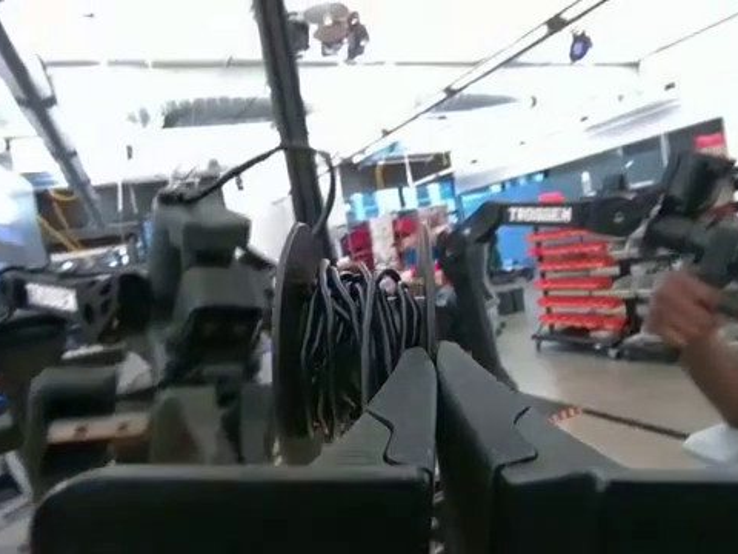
Q: How far does the camera sit from the spot at (389, 354)? Measure in centimeters. No need to be exact.
A: 12
Q: How far does the camera sit from the spot at (468, 117)? Measure in centimeters. No need to be exact.
A: 524
Q: How far does the camera sit from the spot at (660, 420)? Measure in centimeters. No need to be exact.
A: 257
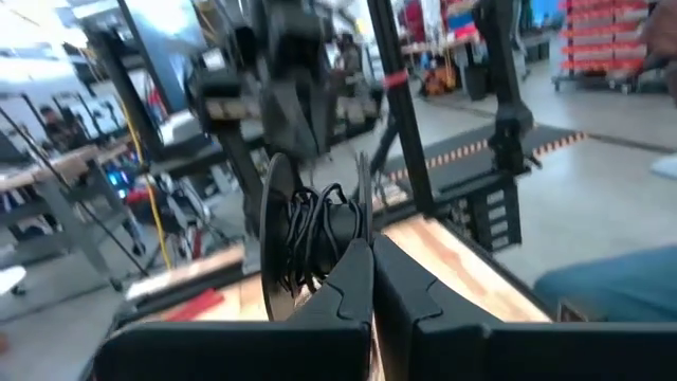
Q: How far does the camera sit from the spot at (524, 211)? Measure in centimeters. No need to be exact.
A: 208
Q: How far does the camera sit from the spot at (533, 184)? Measure in centimeters. No need to be exact.
A: 232
Q: How far does the camera sit from the spot at (111, 187)? Measure in centimeters. No need to be exact.
A: 313
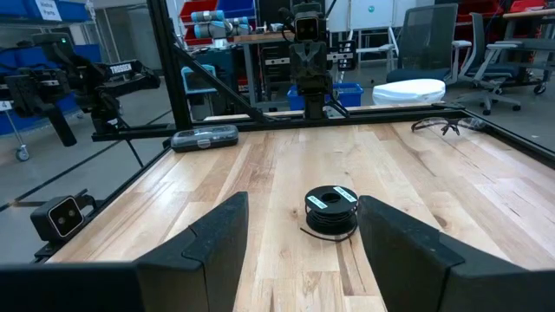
Q: How far does the camera sit from the spot at (37, 186)? Measure in centimeters. No need to be exact.
A: 229
Q: How far does the camera sit from the spot at (22, 200)? Measure in centimeters. No need to be exact.
A: 211
Q: How far does the camera sit from the spot at (25, 172)? Measure in centimeters. No need to be exact.
A: 261
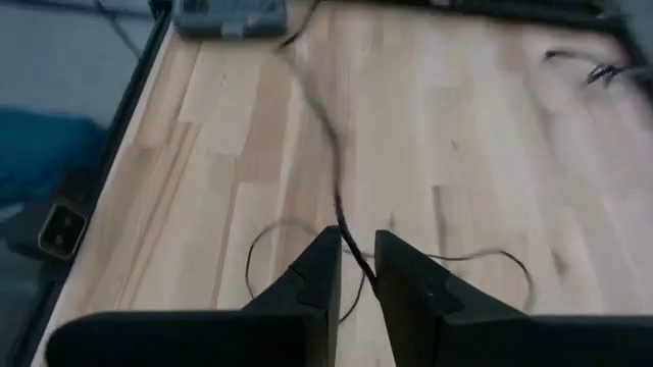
Q: How far does the camera sit from the spot at (549, 228)? Measure in centimeters. No need to be exact.
A: 38
Q: How far does the camera sit from the spot at (273, 121)? Measure in centimeters. No need to be exact.
A: 41
Q: How far does the camera sit from the spot at (128, 287)? Measure in centimeters. No need to be exact.
A: 30
